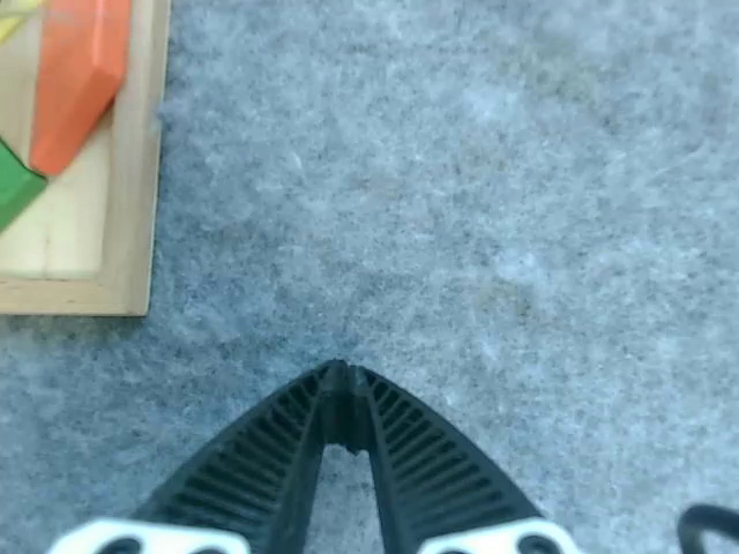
depth at the spot at (251, 426): 10 cm
lens-to-spot at (395, 317) distance: 13 cm
the spot at (523, 189) z-depth: 14 cm
viewer distance to the spot at (597, 282): 13 cm
the spot at (575, 436) camera depth: 13 cm
Euclidean the spot at (597, 282)–the spot at (523, 189): 3 cm
measured distance the spot at (713, 28) to the spot at (165, 351): 17 cm
